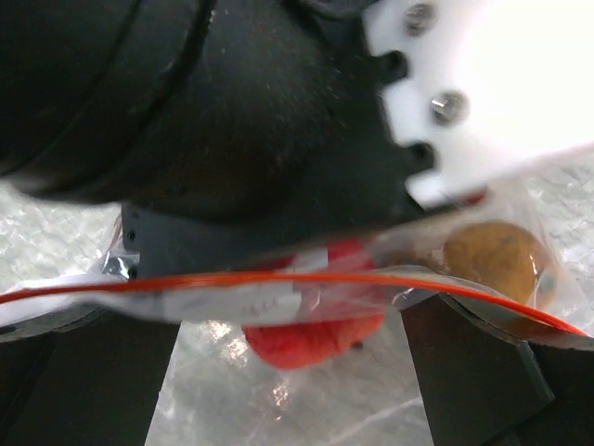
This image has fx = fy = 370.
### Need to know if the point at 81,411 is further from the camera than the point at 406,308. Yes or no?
no

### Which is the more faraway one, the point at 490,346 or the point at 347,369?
point at 347,369

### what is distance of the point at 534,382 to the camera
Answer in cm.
6

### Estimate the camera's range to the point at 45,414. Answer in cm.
7

